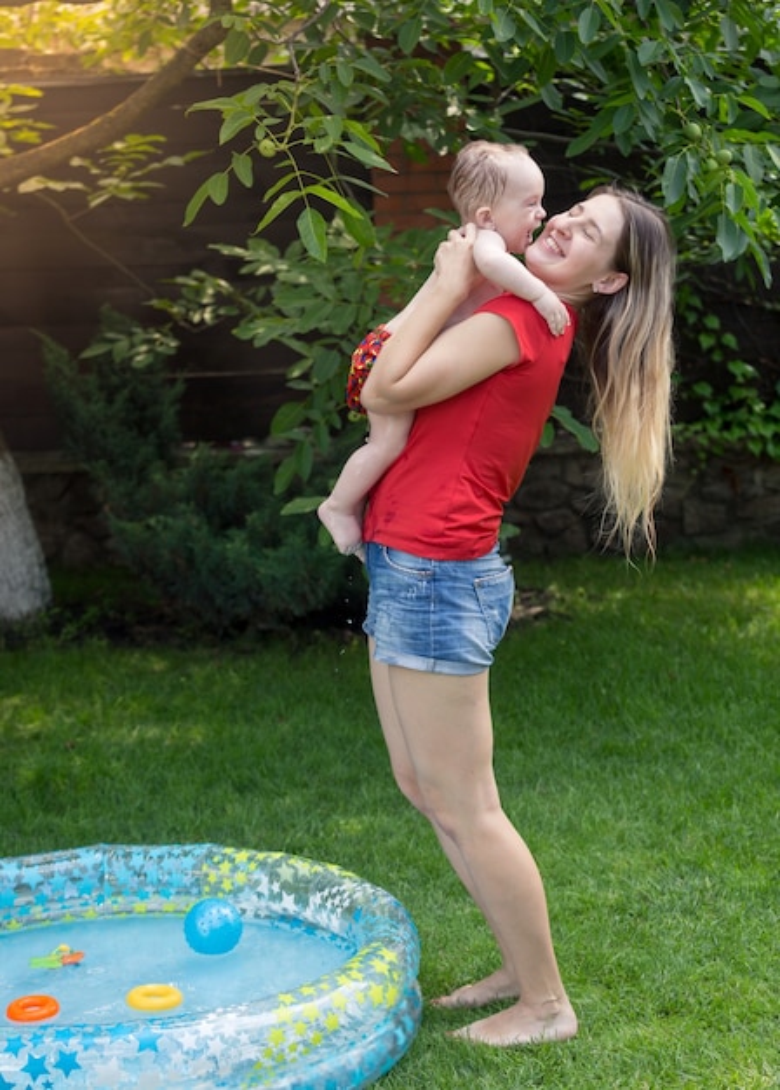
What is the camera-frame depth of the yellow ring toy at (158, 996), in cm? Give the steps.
Edge pixels: (126, 1000), (183, 997)
True size across the view ~ 11.7 cm
Apparent size = sqrt((183 - 126)**2 + (1000 - 997)**2) = 57 px
Focal length ~ 1440 px
Depth = focal length * true size / apparent size = 1440 * 11.7 / 57 = 295.6 cm
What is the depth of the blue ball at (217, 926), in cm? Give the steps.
Edge pixels: (183, 926), (243, 926)
True size across the view ~ 13.1 cm
Apparent size = 243 - 183 = 60 px
Depth = focal length * true size / apparent size = 1440 * 13.1 / 60 = 314.4 cm
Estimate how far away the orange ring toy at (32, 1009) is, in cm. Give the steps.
Edge pixels: (6, 1010), (59, 1009)
True size across the view ~ 10.8 cm
Apparent size = sqrt((59 - 6)**2 + (1010 - 1009)**2) = 53 px
Depth = focal length * true size / apparent size = 1440 * 10.8 / 53 = 293.4 cm
